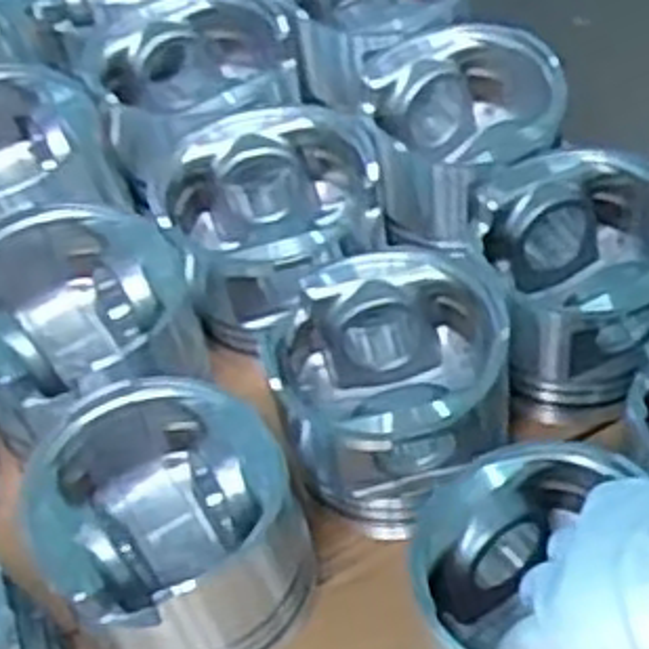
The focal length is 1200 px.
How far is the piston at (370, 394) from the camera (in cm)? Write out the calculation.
Opposite edges: (388, 249), (388, 540)
Physical size ~ 13.9 cm
Apparent size = 540 - 249 = 291 px
Distance from the camera = focal length * physical size / apparent size = 1200 * 13.9 / 291 = 57.3 cm
